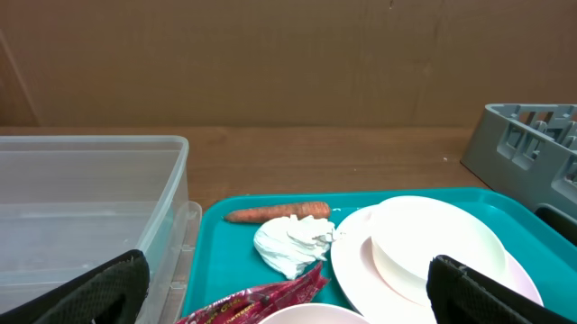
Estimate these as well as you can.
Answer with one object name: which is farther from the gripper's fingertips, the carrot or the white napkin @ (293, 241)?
The carrot.
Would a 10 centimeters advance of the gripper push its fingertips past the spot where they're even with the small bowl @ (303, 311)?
Yes.
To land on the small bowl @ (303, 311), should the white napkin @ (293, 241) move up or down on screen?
Down.
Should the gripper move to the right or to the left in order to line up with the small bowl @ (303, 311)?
Right.
